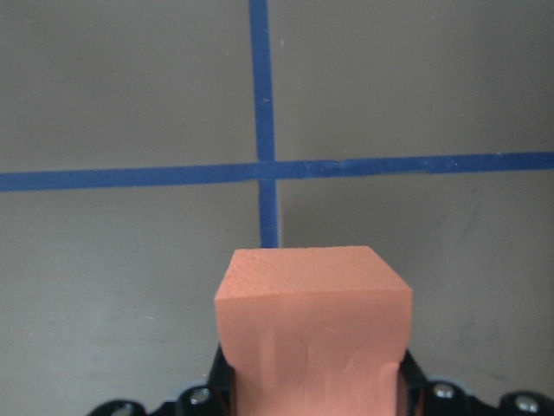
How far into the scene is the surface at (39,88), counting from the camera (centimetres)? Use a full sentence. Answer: Along the camera's viewing axis, the surface at (39,88) is 21.4 cm out.
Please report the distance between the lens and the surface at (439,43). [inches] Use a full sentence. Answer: From where the picture was taken, the surface at (439,43) is about 8.6 in away.
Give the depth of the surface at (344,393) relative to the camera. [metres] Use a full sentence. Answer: In this image, the depth of the surface at (344,393) is roughly 0.129 m.
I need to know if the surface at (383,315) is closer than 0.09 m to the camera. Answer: no
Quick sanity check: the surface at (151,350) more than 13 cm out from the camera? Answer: yes
